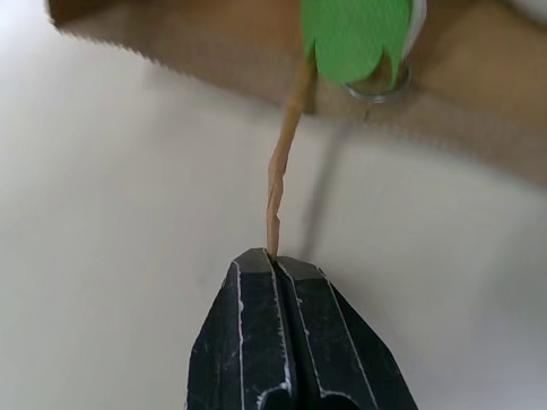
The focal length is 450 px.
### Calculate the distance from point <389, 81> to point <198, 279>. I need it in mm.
65

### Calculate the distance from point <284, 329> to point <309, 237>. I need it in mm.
46

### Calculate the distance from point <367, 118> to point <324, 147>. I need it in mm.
14

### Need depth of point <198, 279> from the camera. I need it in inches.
4.1

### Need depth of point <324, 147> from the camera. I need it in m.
0.124

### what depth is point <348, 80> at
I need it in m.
0.108

